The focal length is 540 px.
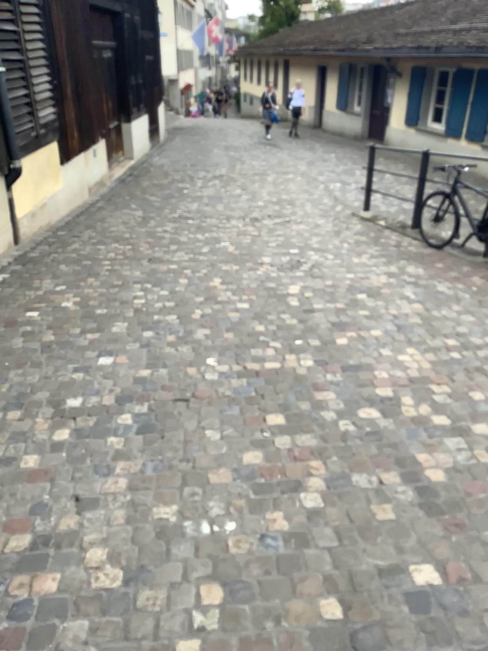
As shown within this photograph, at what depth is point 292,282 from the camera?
187 inches

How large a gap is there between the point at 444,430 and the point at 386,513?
0.72 metres

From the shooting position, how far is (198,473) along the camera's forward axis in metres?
2.31

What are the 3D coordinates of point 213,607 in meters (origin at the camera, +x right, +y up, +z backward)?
(-0.09, -0.90, -1.67)

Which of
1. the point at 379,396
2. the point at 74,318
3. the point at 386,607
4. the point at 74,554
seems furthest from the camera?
the point at 74,318

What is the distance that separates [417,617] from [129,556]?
959mm

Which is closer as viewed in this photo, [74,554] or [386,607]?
[386,607]

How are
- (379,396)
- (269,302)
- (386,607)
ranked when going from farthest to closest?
(269,302) > (379,396) > (386,607)

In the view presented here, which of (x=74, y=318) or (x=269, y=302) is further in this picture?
(x=269, y=302)

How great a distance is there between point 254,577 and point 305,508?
1.29 feet

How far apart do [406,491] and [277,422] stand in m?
0.73

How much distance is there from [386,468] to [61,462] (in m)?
1.43

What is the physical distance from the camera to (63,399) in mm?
2904

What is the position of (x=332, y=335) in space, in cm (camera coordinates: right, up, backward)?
(63, -12, -372)

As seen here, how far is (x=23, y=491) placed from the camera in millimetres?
2201

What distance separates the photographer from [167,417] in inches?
108

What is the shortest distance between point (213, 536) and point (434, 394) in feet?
5.15

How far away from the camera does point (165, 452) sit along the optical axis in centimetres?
245

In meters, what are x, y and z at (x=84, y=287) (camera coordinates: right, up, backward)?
(-1.37, 0.27, -4.62)

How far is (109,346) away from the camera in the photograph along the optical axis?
11.7ft

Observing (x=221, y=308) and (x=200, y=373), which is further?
(x=221, y=308)

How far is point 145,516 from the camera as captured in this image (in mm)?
2064

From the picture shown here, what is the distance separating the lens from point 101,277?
15.9 ft
